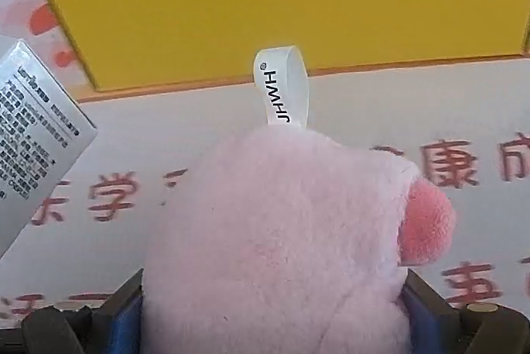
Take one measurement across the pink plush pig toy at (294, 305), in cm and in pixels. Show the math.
Physical span ≈ 5.7 cm
Opposite edges: (145, 260), (408, 341)
Span in the image = √((408 - 145)² + (341 - 260)²) = 275 px
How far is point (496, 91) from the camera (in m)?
0.279
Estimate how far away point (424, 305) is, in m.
0.106
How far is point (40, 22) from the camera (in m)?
0.368
